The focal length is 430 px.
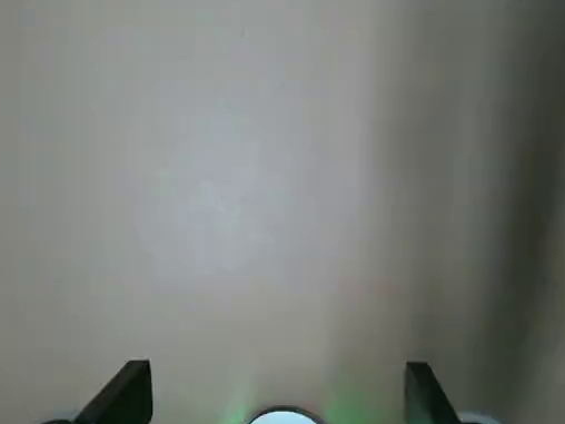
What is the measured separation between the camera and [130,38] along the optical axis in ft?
1.908

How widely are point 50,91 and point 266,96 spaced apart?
0.295 metres

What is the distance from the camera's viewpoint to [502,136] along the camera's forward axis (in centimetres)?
57.5

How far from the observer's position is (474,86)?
22.15 inches

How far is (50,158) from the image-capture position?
2.068ft

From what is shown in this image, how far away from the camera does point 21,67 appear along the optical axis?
601mm

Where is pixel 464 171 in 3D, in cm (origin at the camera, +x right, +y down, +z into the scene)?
(25.4, -5.6, 59.1)

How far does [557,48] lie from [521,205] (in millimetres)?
209

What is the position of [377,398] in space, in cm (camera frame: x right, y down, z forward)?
(15.7, 30.8, 69.2)

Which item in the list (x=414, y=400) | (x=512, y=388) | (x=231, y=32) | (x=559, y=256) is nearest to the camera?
(x=414, y=400)

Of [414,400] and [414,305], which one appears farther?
[414,305]

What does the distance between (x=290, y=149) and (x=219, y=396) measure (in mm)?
425

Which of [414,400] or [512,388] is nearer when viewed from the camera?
[414,400]

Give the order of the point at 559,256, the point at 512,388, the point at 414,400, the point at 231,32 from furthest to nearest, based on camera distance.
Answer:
the point at 512,388 → the point at 559,256 → the point at 231,32 → the point at 414,400

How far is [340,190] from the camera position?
2.004 feet

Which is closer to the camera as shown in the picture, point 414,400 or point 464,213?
point 414,400

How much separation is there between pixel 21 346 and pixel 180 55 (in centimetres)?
53.4

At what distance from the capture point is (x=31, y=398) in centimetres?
73.9

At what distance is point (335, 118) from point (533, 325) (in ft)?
1.448

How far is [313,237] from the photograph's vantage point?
631 millimetres

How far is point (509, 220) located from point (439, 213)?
0.103m

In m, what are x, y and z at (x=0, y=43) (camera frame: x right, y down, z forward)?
(-0.373, -0.222, 0.596)

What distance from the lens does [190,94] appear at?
59.3 cm
